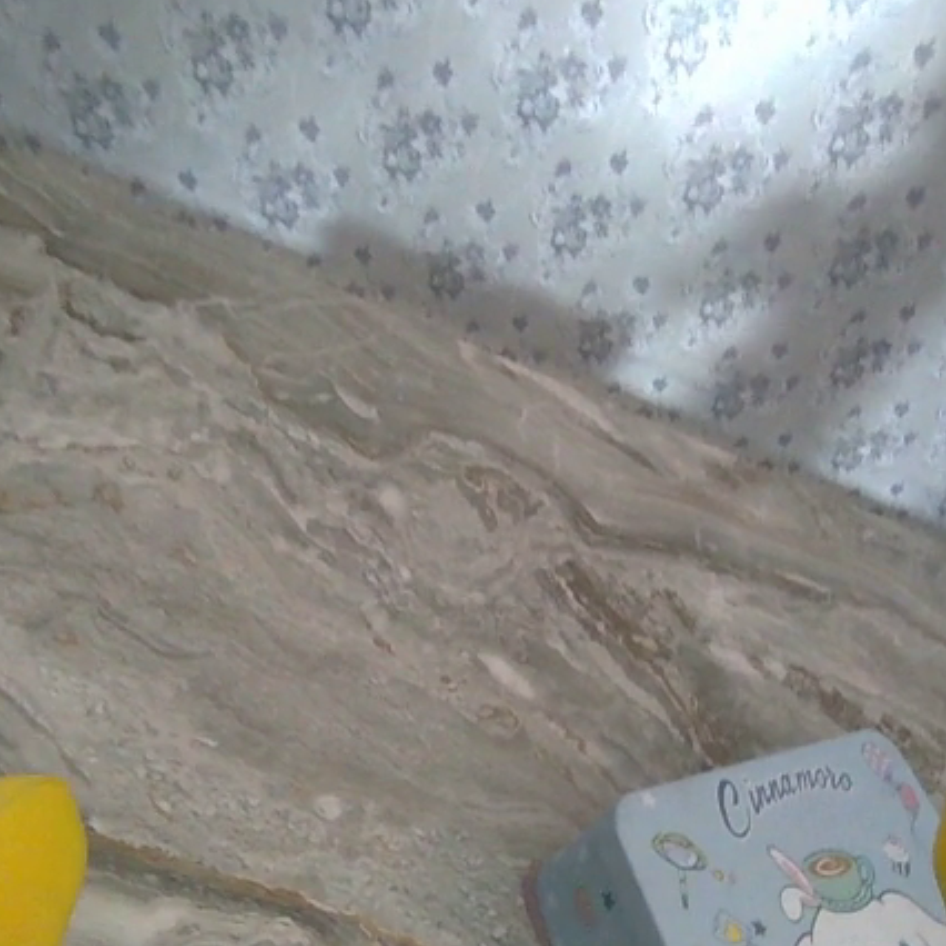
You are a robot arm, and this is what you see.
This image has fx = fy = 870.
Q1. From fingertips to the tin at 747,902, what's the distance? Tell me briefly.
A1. The distance from the fingertips to the tin at 747,902 is 259 millimetres.

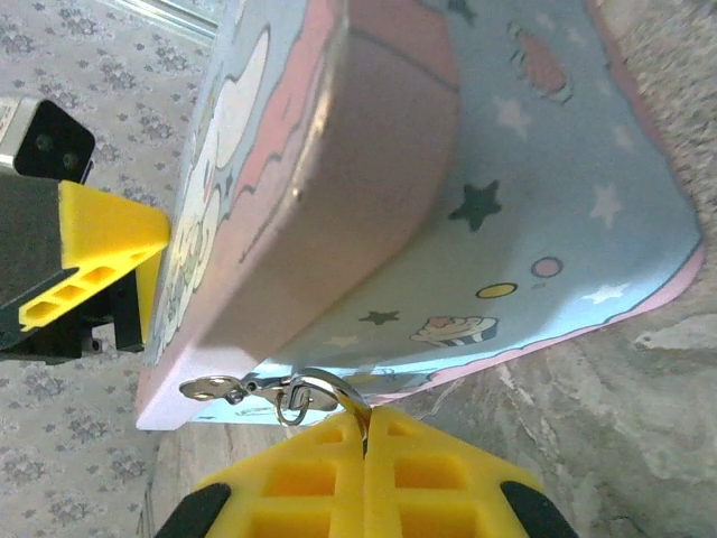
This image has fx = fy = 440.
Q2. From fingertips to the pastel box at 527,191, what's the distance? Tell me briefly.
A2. The distance from the fingertips to the pastel box at 527,191 is 63 millimetres.

